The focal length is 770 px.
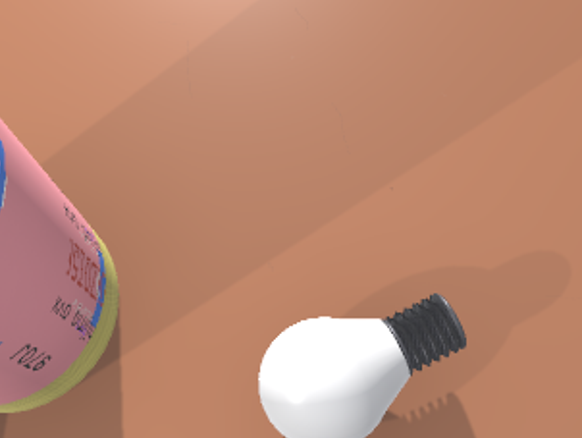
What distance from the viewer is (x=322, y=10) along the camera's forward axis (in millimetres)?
265

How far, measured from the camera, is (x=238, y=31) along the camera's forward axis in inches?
10.38

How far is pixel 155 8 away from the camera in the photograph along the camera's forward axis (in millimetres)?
269

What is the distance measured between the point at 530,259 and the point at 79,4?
17.3cm

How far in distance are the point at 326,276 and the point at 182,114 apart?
0.072m

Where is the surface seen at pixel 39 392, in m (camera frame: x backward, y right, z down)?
(-0.210, -0.070, 0.048)

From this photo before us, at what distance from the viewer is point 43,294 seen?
0.578 feet

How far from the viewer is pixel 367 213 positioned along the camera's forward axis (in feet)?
0.780

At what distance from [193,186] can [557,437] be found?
12.9cm

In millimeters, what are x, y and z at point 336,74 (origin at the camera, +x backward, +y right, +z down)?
(-256, 15, -47)

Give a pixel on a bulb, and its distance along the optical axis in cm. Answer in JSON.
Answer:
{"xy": [351, 371], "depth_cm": 18.8}

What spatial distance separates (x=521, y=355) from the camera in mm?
220

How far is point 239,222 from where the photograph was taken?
23.9cm

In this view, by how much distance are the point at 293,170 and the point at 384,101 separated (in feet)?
0.122

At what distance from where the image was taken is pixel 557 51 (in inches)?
10.01
